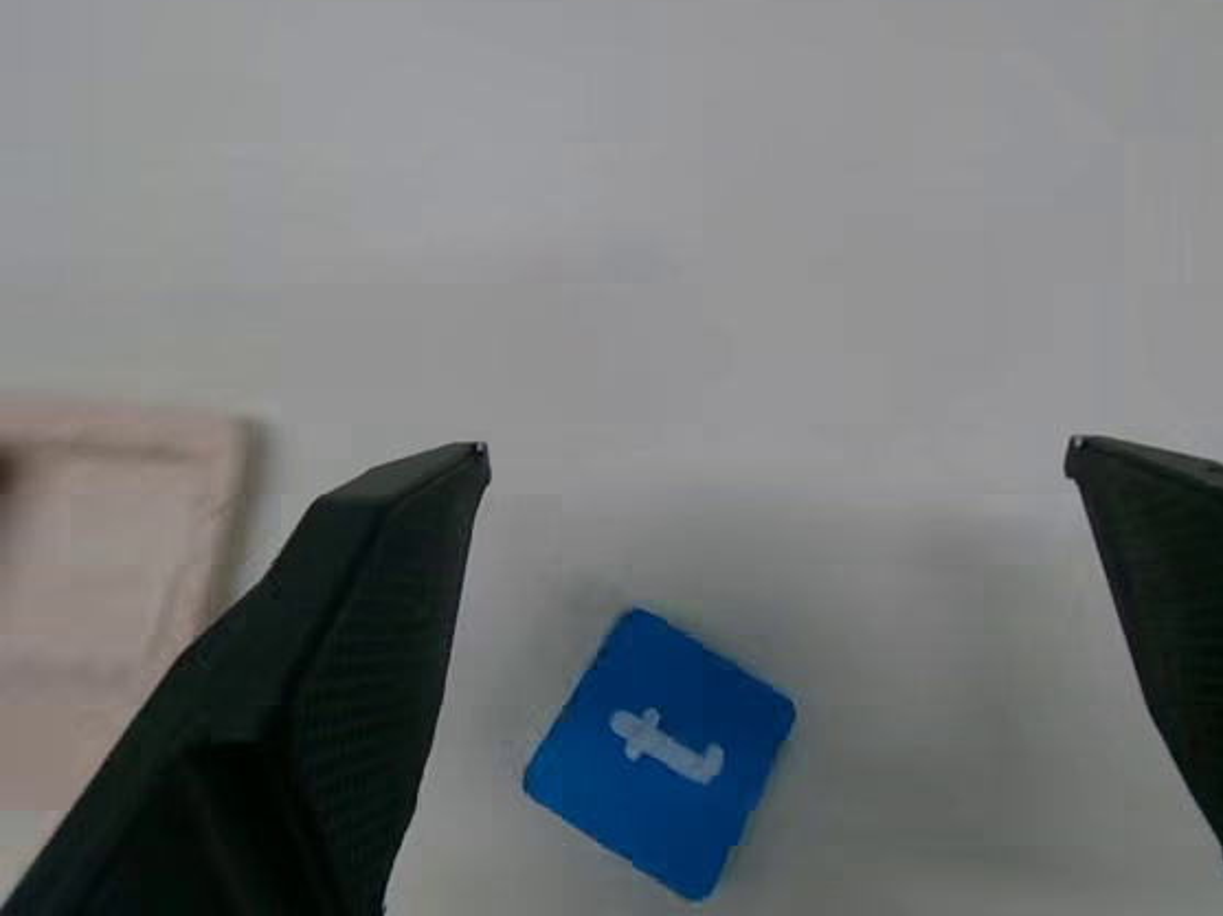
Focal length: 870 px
What gripper opening do I need for the blue block?
Options: 0.020 m | 0.030 m | 0.046 m | 0.071 m
-> 0.030 m
What's the distance to the blue block from the camera position?
Options: 0.184 m | 0.124 m
-> 0.124 m
